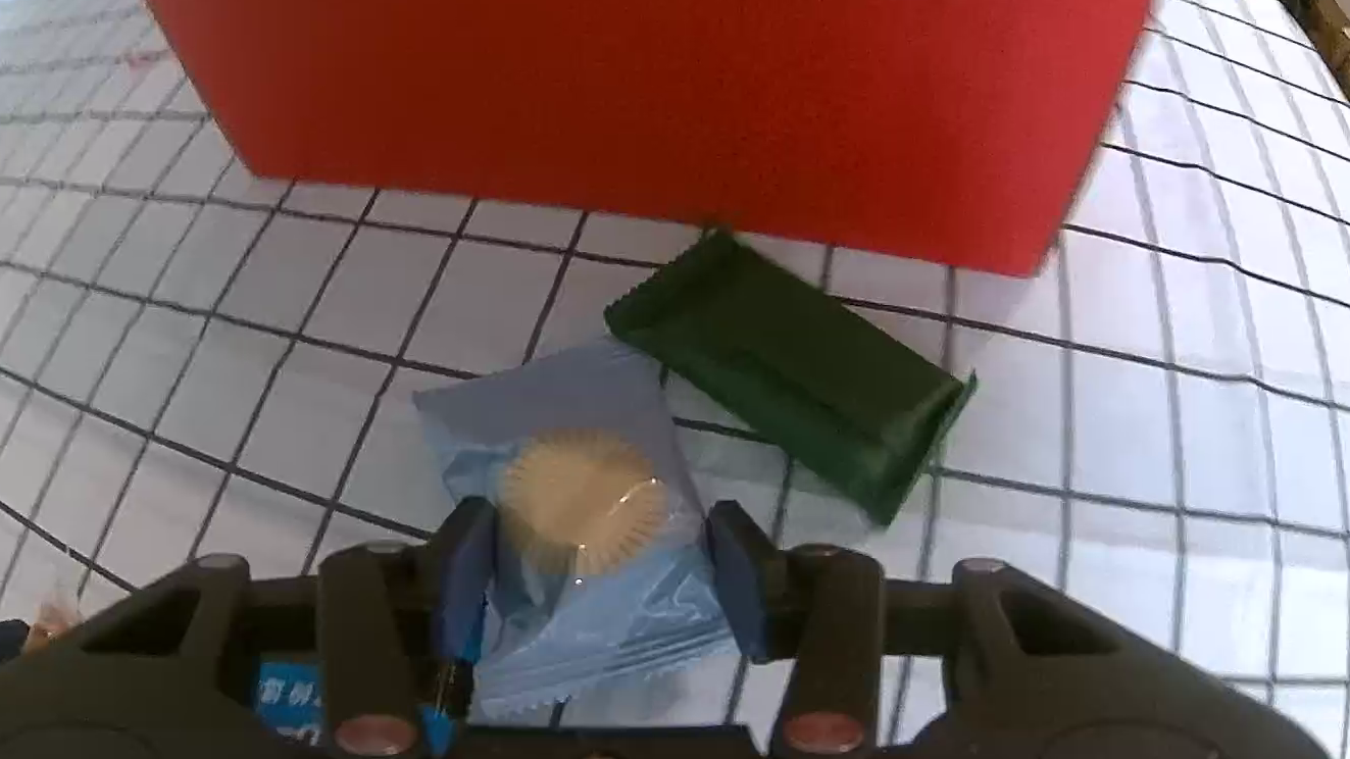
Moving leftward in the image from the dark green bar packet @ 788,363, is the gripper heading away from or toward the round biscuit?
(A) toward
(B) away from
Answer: A
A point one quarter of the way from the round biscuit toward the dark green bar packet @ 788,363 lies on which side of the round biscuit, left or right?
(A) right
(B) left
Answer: A
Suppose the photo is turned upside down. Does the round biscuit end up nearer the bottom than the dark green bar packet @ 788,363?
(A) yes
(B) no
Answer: B
